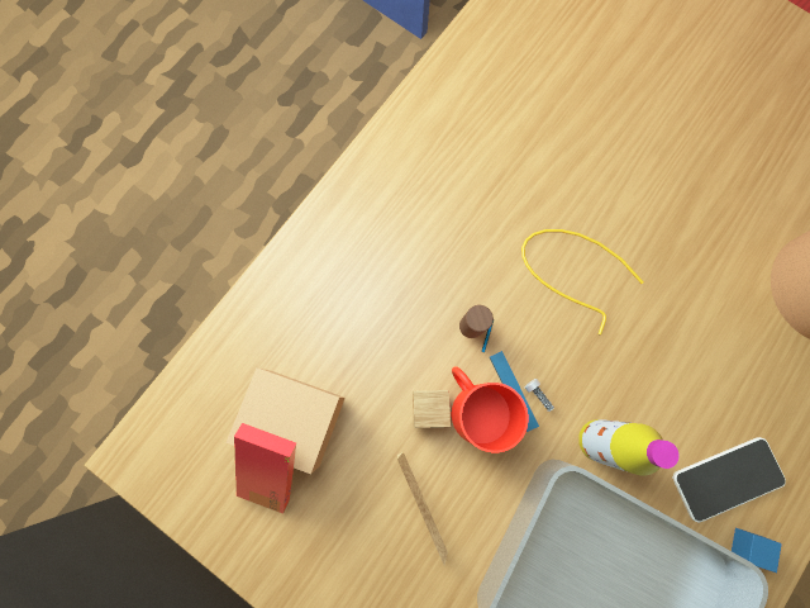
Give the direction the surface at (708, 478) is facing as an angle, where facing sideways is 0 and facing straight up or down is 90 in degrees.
90

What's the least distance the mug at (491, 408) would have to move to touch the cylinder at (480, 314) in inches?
2.1

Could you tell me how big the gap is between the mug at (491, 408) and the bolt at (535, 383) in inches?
1.2

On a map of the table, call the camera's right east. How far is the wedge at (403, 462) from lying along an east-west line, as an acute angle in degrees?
65

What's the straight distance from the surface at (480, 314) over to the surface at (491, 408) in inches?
5.9

